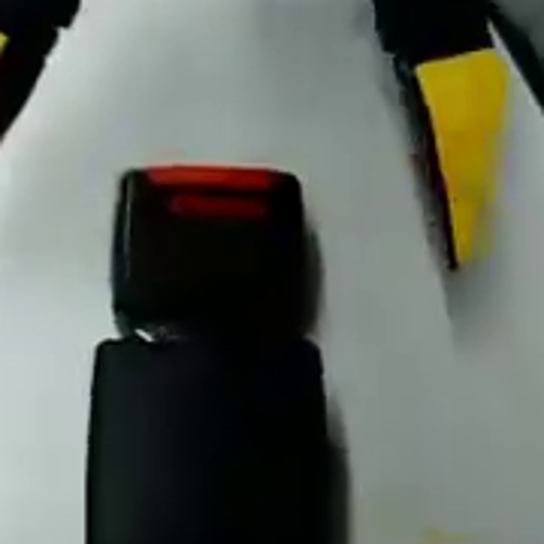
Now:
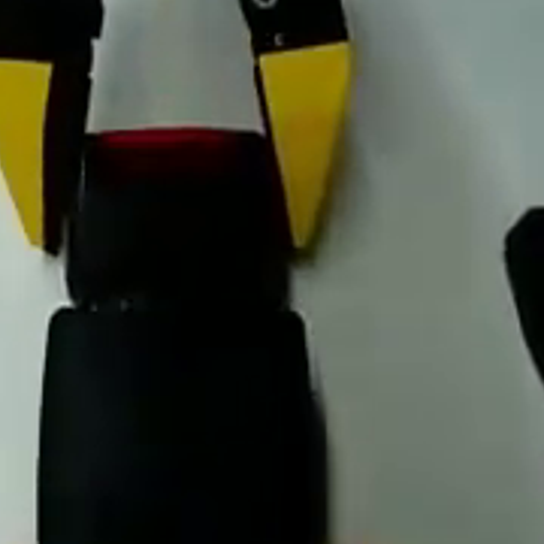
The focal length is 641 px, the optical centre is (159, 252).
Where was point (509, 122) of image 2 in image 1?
[222, 89]
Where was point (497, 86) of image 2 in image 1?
[227, 58]
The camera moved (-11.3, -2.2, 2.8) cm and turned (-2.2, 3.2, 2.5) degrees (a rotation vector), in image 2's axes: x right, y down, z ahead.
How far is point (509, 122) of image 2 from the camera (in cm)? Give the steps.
Same point in image 1: (222, 89)
Lens distortion: too large to triangulate
Depth by eye: about 19.3 cm
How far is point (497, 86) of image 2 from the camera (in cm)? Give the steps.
Same point in image 1: (227, 58)
Lens distortion: too large to triangulate
Depth by eye: about 20.3 cm
